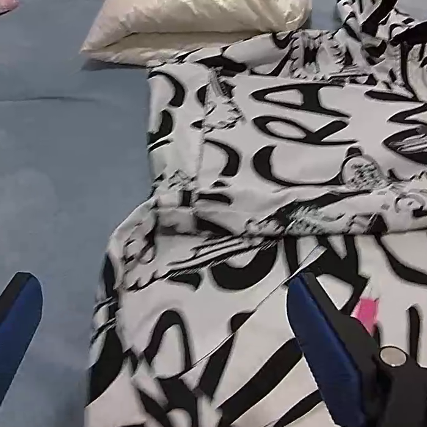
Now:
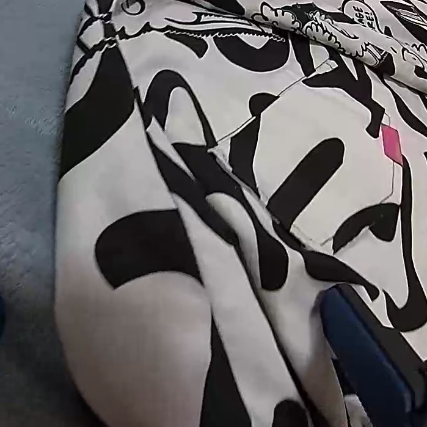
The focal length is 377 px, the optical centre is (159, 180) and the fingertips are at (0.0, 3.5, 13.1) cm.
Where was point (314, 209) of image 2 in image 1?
[266, 402]
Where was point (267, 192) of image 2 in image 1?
[222, 398]
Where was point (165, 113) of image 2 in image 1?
[155, 353]
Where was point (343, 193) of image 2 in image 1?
[298, 383]
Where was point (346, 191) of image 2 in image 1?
[302, 380]
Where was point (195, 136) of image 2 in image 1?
[170, 369]
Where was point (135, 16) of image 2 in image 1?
[147, 265]
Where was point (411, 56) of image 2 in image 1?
[407, 201]
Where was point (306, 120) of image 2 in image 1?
[271, 330]
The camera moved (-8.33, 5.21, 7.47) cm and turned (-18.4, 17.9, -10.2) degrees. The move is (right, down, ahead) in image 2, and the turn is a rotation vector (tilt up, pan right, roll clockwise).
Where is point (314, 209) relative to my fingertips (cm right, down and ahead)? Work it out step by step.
Same point in image 1: (266, 402)
Lens distortion: significant, but it mostly cancels in the depth
Corrected for the turn = (266, 402) rotated by (18.4, -17.9, 10.2) degrees = (115, 261)
Disparity in x = 115 - 314 = -199 px
Pixels from centre = 115 - 159 = -44 px
Depth = (focal length * move right - pixels from centre * move ahead) / disparity = (377 * (-8.33) - (-44) * 7.47) / (-199) = (-3140.41 - (-328.68)) / (-199) = -2811.73 / (-199) = 14.1 cm
Right of the camera ~ 6.2 cm
Down from the camera ~ 1.1 cm
Offset = (right, down, depth) - fingertips = (6.2, 1.1, 14.1) - (0.0, 3.5, 13.1) = (6.2, -2.4, 1.0) cm
Between the fingers? no
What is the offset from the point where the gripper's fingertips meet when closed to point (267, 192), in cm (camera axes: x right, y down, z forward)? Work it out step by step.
Same point in image 1: (222, 398)
Lens distortion: significant, but it mostly cancels in the depth
Corrected for the turn = (222, 398) rotated by (18.4, -17.9, 10.2) degrees = (77, 256)
Disparity in x = 77 - 267 = -190 px
Pixels from centre = 77 - 159 = -82 px
Depth = (focal length * move right - pixels from centre * move ahead) / disparity = (377 * (-8.33) - (-82) * 7.47) / (-190) = (-3140.41 - (-612.54)) / (-190) = -2527.87 / (-190) = 13.3 cm
Right of the camera = (x - centre x) * depth / focal length = (267 - 159) * 13.3 / 377 = 3.8 cm
Down from the camera = (y - centre y) * depth / focal length = (192 - 180) * 13.3 / 377 = 0.4 cm
Offset = (right, down, depth) - fingertips = (3.8, 0.4, 13.3) - (0.0, 3.5, 13.1) = (3.8, -3.1, 0.2) cm
Between the fingers? no
